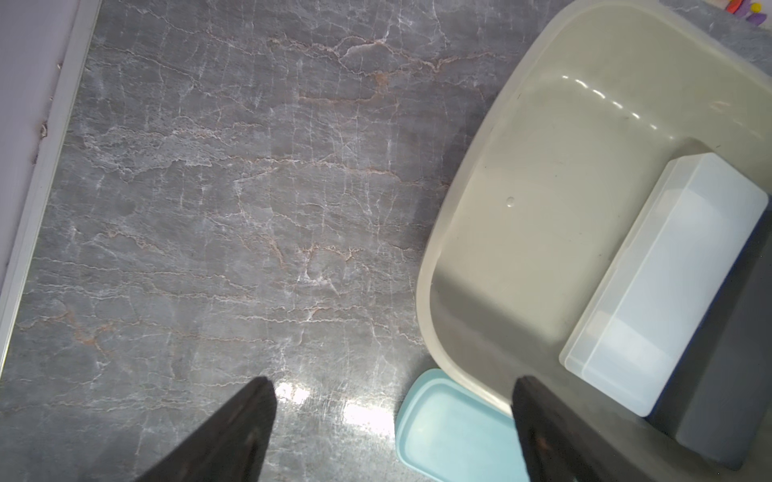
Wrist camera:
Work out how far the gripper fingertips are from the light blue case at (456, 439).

approx 173 millimeters

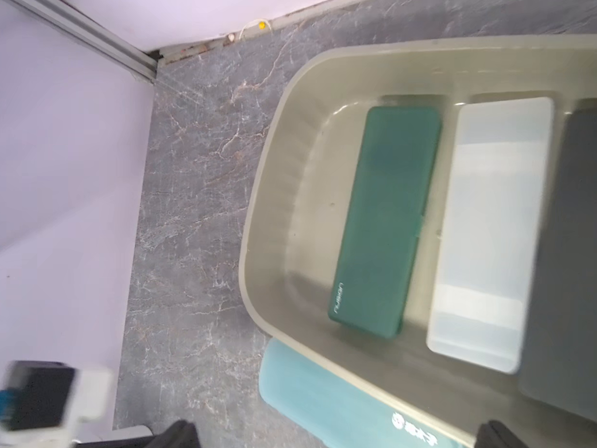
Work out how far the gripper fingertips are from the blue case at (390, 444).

approx 224 millimeters

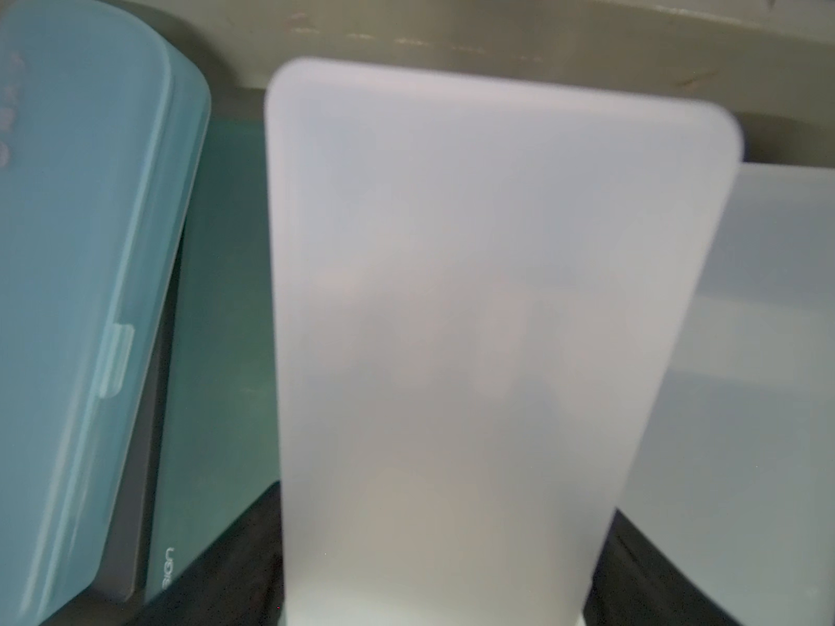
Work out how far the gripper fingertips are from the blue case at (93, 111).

approx 152 millimeters

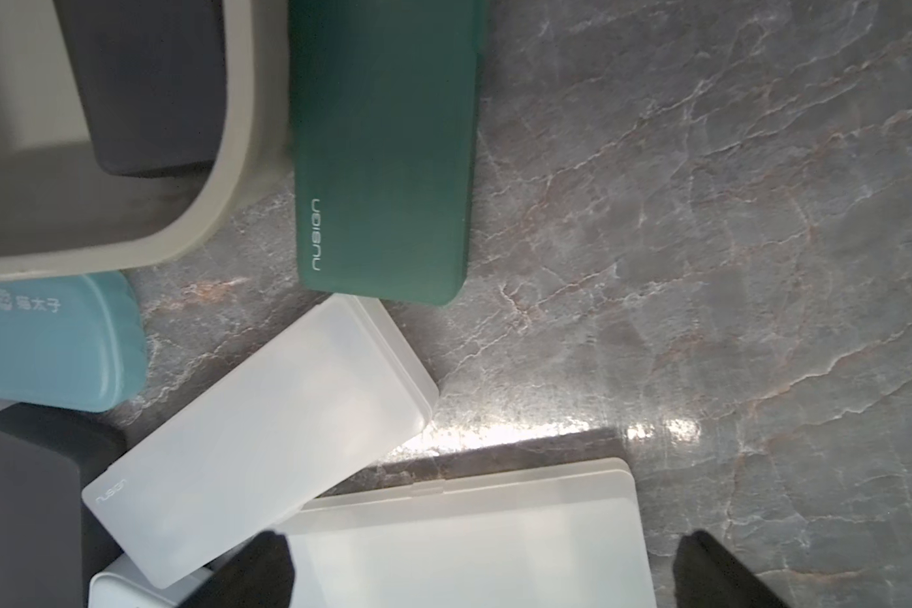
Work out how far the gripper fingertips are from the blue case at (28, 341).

approx 266 millimeters

